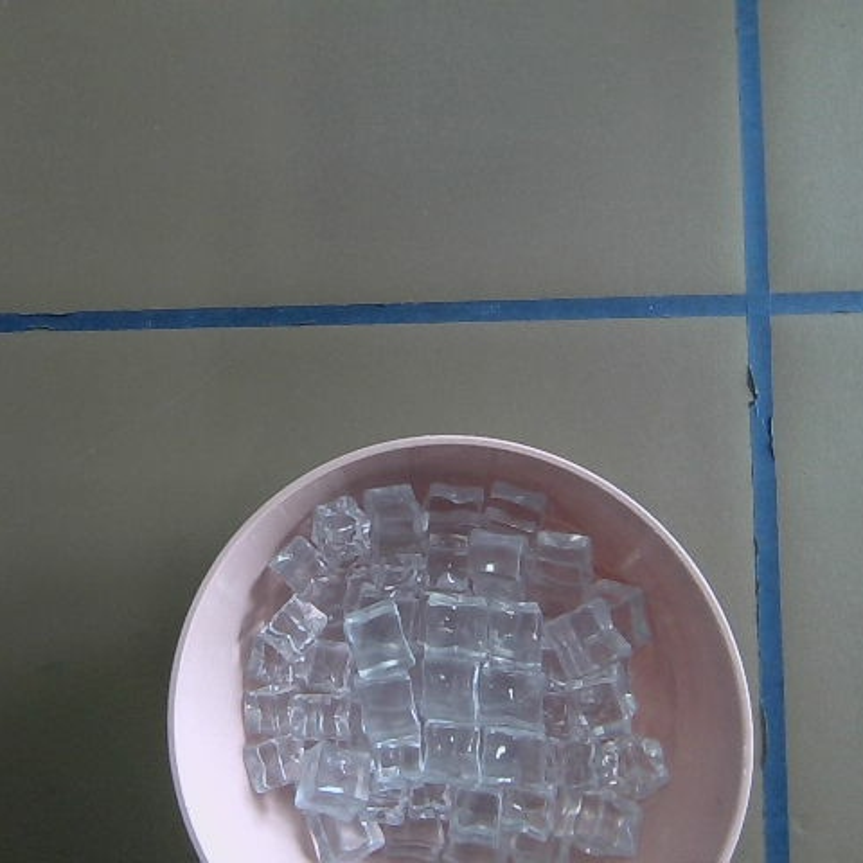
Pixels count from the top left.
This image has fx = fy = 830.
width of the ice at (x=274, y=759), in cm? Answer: 2.2
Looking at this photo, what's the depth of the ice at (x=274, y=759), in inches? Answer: 13.4
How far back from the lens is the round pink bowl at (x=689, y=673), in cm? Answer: 31.3
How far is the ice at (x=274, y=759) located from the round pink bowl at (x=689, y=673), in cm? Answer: 16.7
